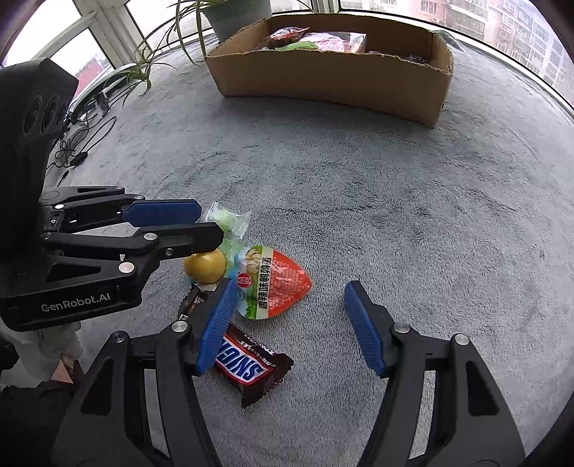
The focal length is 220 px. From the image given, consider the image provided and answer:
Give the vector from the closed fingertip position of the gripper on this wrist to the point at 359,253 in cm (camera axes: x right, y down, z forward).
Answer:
(4.3, -2.0, 0.3)

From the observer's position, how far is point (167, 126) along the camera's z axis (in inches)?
9.58

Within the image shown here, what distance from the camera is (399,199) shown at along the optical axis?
0.140 metres

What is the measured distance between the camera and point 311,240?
14.1 centimetres

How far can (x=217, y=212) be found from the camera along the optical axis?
15.1 centimetres

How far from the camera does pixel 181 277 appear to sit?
0.149 meters

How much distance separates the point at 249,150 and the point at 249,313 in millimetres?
137

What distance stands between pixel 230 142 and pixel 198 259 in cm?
12.1

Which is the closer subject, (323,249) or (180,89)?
(323,249)

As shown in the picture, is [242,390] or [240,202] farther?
[240,202]

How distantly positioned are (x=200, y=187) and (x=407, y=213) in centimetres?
16.6

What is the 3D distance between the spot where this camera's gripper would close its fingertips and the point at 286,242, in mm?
31

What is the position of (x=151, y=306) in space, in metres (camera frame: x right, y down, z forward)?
(-0.108, 0.063, 0.144)

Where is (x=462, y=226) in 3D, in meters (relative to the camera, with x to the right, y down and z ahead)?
(0.125, -0.001, 0.122)

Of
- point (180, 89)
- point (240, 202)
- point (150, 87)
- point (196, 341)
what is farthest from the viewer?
point (150, 87)

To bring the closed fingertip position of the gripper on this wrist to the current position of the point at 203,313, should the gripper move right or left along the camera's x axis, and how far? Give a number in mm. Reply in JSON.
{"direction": "left", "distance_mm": 36}

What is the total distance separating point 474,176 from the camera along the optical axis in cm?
13.3

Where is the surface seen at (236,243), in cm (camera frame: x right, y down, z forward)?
(-3.5, 1.1, 14.9)

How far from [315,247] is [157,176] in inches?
7.17

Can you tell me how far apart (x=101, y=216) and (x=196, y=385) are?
5.23 inches

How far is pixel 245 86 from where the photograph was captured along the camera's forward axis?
0.684ft

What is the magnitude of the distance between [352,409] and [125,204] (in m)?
0.195

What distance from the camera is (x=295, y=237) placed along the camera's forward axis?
0.144 meters

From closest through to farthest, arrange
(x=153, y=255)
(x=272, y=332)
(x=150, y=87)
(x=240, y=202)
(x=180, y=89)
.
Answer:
1. (x=153, y=255)
2. (x=272, y=332)
3. (x=240, y=202)
4. (x=180, y=89)
5. (x=150, y=87)

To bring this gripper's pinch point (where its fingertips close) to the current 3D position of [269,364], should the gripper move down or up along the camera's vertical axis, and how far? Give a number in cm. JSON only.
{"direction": "down", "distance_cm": 3.8}

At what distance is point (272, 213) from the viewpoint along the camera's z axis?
155 millimetres

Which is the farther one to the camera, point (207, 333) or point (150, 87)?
point (150, 87)
